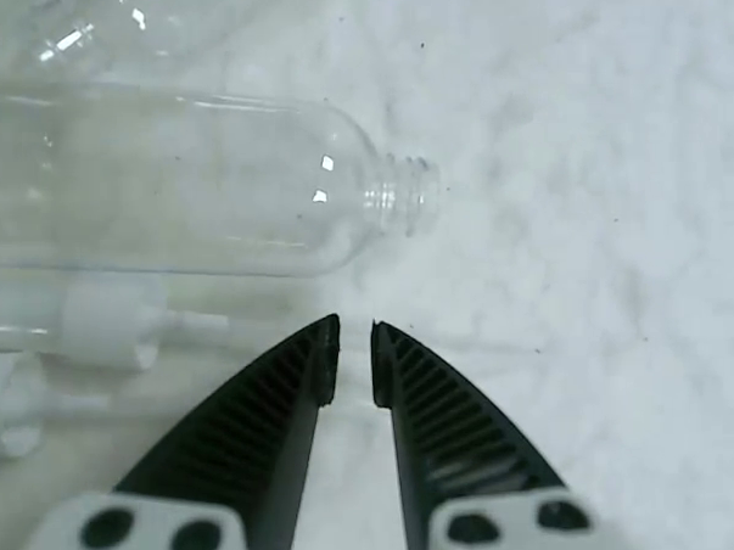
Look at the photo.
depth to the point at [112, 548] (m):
0.071
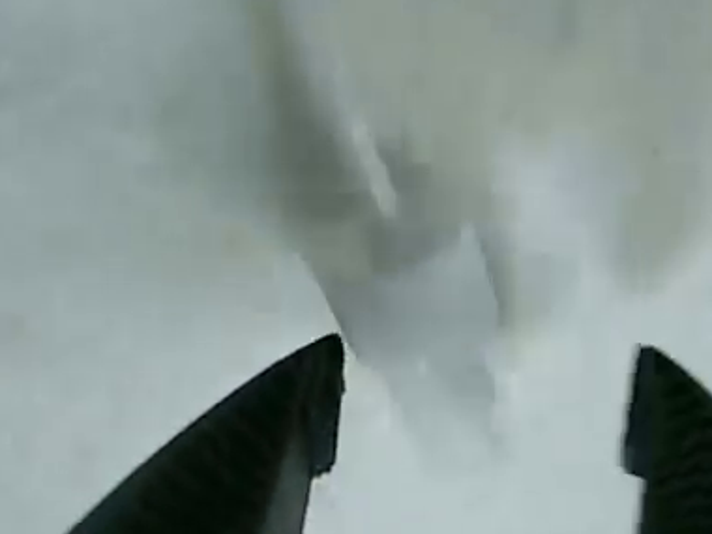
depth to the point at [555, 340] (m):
0.137
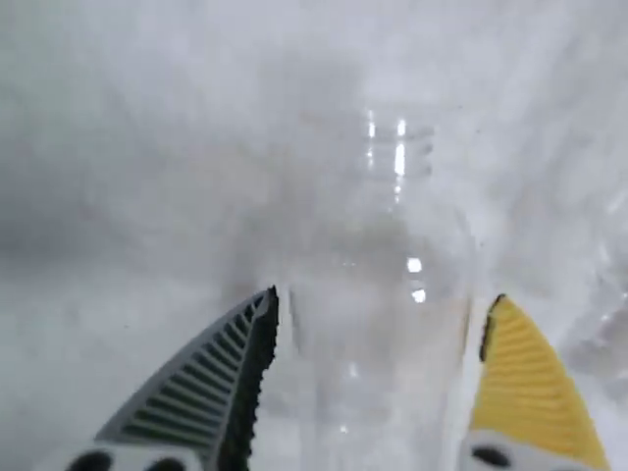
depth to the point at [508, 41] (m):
0.101
